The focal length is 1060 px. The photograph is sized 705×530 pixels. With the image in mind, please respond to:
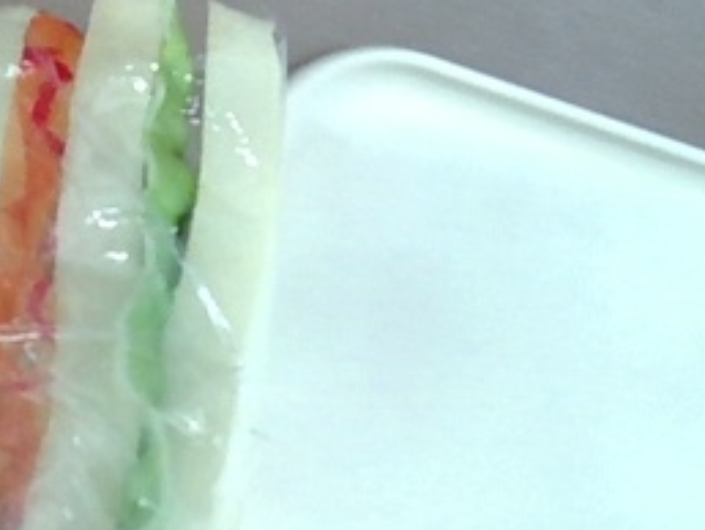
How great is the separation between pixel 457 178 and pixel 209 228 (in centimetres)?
15.6

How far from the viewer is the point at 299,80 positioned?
26.9 centimetres

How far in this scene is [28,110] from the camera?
0.441 ft

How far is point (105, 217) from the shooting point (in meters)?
0.129

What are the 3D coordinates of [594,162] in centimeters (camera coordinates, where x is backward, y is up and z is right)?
(-28.6, 2.6, 6.0)

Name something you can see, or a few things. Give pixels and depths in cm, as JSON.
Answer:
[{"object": "wrapped sandwich", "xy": [75, 422], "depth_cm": 11.8}]

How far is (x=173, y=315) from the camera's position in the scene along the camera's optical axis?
127 millimetres

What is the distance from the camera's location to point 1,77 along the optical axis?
5.36 inches

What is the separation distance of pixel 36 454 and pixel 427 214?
179 mm

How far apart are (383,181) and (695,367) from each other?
0.098 m

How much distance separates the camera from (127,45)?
5.55 inches

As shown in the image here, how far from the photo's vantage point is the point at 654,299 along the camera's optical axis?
0.970 ft

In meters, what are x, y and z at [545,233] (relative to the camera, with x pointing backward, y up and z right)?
(-0.288, 0.008, 0.048)

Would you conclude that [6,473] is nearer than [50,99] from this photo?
Yes

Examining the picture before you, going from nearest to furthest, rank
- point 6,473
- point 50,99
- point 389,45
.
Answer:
point 6,473, point 50,99, point 389,45

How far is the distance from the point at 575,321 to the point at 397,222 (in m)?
0.055

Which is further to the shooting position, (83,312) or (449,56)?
(449,56)

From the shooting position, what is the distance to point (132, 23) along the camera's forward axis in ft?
0.472
